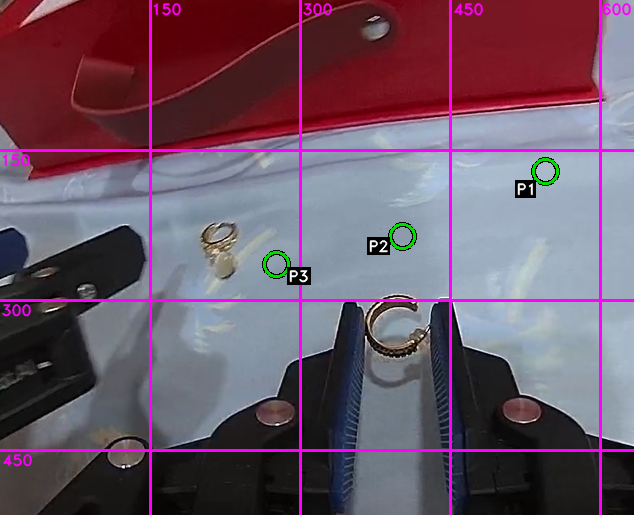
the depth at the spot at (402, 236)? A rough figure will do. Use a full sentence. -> From the lens, the spot at (402, 236) is about 0.17 meters away.
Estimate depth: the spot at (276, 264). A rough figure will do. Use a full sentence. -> The distance from the camera to the spot at (276, 264) comes out to 0.18 meters.
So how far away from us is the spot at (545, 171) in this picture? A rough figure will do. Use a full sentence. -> The estimated depth of the spot at (545, 171) from the camera is 0.17 meters.
